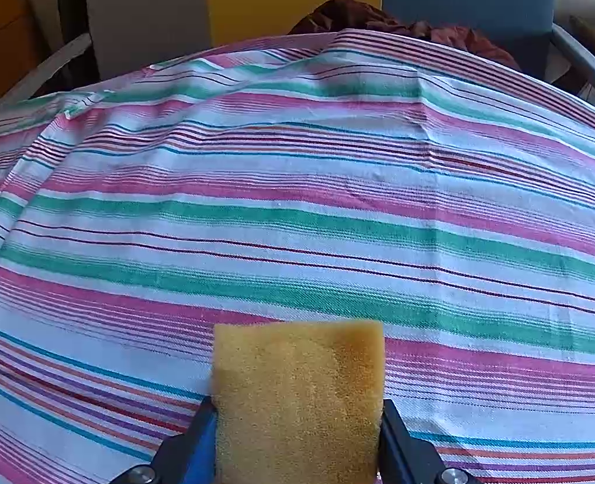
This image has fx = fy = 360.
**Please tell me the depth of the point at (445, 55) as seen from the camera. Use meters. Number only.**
0.286

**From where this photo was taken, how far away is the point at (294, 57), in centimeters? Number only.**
31.9

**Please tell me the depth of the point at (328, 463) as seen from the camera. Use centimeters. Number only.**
9.3

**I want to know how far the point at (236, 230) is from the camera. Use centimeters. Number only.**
18.5

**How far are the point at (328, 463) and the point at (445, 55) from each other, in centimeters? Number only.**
33.8

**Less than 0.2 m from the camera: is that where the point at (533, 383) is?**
yes

